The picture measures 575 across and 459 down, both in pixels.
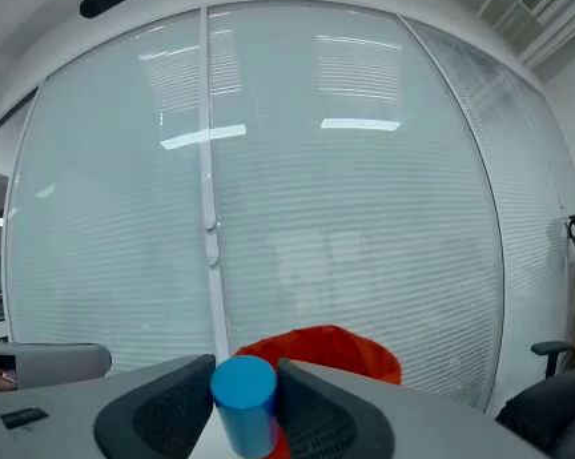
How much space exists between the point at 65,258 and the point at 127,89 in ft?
2.254

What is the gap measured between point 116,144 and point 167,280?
20.13 inches

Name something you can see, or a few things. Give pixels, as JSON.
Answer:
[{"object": "blue cylinder", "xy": [245, 407]}]

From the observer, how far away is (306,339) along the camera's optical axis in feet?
0.809

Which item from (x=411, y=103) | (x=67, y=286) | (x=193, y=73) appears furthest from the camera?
(x=411, y=103)

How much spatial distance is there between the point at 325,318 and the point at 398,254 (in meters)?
0.273

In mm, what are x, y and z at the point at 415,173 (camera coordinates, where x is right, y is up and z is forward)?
(410, 182, 606)

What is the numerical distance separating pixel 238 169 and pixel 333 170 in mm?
263

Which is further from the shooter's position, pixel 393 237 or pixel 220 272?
pixel 393 237

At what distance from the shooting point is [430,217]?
0.585 meters

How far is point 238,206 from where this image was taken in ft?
1.710

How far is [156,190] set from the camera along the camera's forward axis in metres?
0.504

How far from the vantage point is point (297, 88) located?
619 millimetres

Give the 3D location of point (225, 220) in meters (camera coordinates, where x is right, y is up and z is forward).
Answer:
(-0.161, 0.027, 0.510)

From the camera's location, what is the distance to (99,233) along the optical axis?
456mm

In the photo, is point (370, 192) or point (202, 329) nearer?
point (202, 329)

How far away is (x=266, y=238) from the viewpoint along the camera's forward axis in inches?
20.23

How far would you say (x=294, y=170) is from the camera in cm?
55.8
